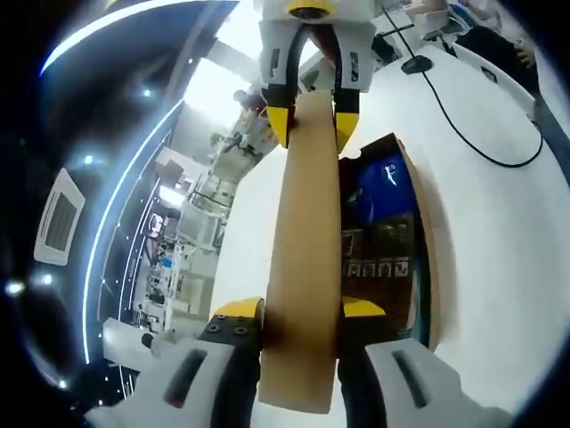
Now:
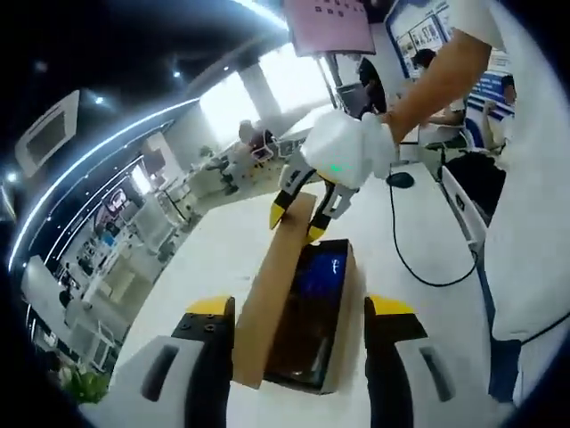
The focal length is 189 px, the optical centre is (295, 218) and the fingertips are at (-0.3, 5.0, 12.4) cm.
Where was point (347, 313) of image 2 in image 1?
[430, 231]
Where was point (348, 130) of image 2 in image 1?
out of view
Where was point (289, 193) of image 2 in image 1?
[280, 84]
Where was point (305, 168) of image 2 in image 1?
[283, 37]
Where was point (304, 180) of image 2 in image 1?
[291, 55]
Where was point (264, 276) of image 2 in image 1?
[291, 210]
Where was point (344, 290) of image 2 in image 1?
[418, 199]
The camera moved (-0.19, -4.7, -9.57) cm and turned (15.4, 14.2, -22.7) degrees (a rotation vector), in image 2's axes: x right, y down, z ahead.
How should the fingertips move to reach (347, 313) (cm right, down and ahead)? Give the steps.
Match in image 1: (430, 231)
Lens distortion: too large to triangulate
Estimated depth ≈ 31.1 cm
Right of the camera ≈ 9.7 cm
Down from the camera ≈ 17.6 cm
From the fingertips = (right, down, depth) - fingertips = (9.7, 17.6, 31.1) - (-0.3, 5.0, 12.4) = (10.0, 12.6, 18.7) cm
If I closed now, would that point be between the fingertips? no
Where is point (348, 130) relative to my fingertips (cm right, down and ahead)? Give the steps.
Match in image 1: out of view, so can't triangulate
Estimated depth ≈ 16.4 cm
Right of the camera ≈ 5.2 cm
Down from the camera ≈ -8.5 cm
From the fingertips = (right, down, depth) - fingertips = (5.2, -8.5, 16.4) - (-0.3, 5.0, 12.4) = (5.5, -13.5, 4.0) cm
If I closed now, would that point be between the fingertips? no
